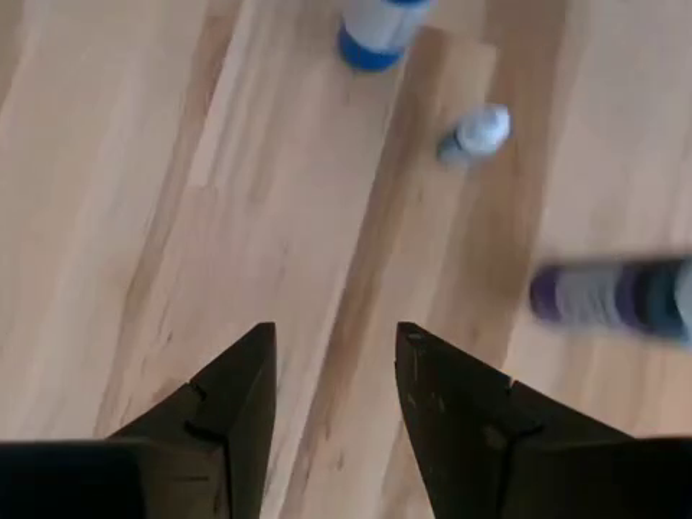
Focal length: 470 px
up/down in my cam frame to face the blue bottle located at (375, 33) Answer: up
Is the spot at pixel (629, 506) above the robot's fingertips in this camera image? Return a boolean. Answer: false
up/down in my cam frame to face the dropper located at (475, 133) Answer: up
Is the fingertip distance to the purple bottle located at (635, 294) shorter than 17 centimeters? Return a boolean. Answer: true
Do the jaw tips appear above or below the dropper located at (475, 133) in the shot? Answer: below
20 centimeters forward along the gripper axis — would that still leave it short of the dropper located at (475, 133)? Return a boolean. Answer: false
